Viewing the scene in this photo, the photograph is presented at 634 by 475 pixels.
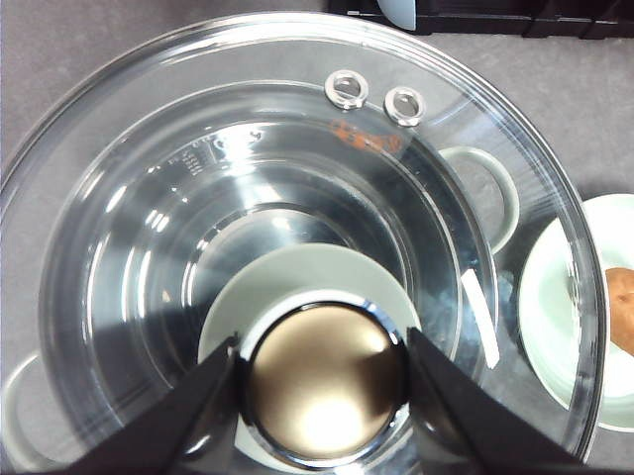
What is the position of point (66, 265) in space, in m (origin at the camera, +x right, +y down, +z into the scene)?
(-0.107, 0.012, 0.184)

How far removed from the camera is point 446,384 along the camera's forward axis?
8.4 centimetres

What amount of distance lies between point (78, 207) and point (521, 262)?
0.324 m

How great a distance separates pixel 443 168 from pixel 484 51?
0.265 m

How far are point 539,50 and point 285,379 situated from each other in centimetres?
43.8

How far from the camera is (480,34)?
419mm

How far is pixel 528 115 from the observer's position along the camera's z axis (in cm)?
41.6

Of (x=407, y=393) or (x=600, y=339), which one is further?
(x=600, y=339)

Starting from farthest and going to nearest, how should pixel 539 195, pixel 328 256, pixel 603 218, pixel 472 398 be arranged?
pixel 603 218 → pixel 539 195 → pixel 328 256 → pixel 472 398

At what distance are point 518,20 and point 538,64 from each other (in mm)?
46

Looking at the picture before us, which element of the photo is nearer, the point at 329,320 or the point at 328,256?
the point at 329,320

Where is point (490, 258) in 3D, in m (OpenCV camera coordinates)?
(0.080, 0.011, 0.223)

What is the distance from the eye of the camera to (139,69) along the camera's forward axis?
0.169 metres

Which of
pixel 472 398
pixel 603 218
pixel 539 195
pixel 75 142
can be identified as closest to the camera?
pixel 472 398

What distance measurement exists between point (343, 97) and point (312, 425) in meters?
0.133

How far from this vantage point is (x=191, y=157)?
19.7 centimetres

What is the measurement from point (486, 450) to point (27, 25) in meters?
0.458

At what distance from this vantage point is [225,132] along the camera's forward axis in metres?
0.193

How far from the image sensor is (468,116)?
0.635 feet

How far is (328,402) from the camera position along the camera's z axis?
0.318 feet

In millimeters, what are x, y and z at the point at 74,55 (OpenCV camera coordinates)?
(-210, -149, 372)

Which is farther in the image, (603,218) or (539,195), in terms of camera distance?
(603,218)

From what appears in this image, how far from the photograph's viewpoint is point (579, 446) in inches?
6.70
